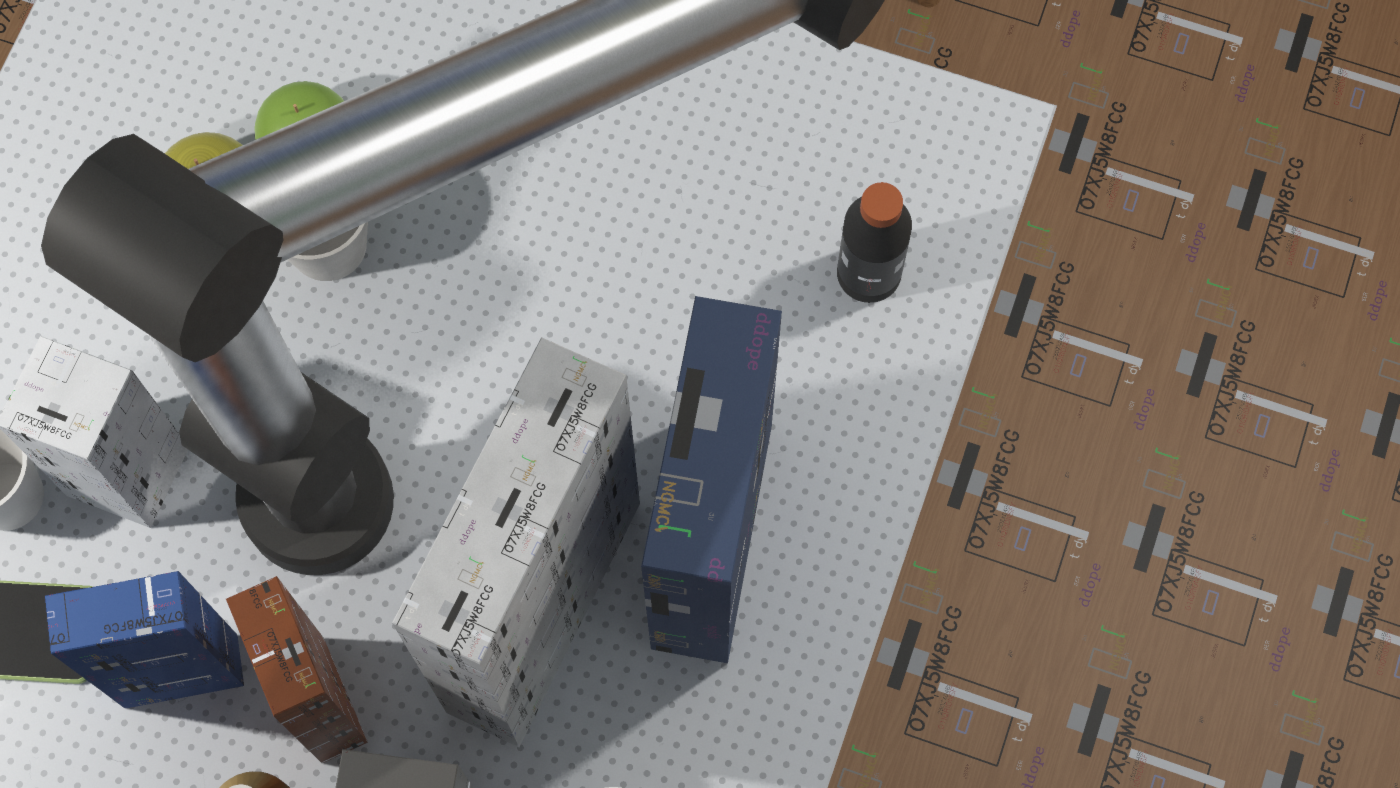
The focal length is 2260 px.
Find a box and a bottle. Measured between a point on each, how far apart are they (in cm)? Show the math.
Box: pixel (525, 544), depth ≈ 137.4 cm
Bottle: pixel (874, 244), depth ≈ 164.3 cm
Offset in the image plane ≈ 30.7 cm
Depth offset = 164.3 - 137.4 = 26.9 cm
Distance = sqrt(offset in the image plane^2 + depth offset^2) = sqrt(30.7^2 + 26.9^2) = 40.8 cm
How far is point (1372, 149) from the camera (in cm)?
260.0
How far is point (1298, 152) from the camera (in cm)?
259.9
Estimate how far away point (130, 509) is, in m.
1.644
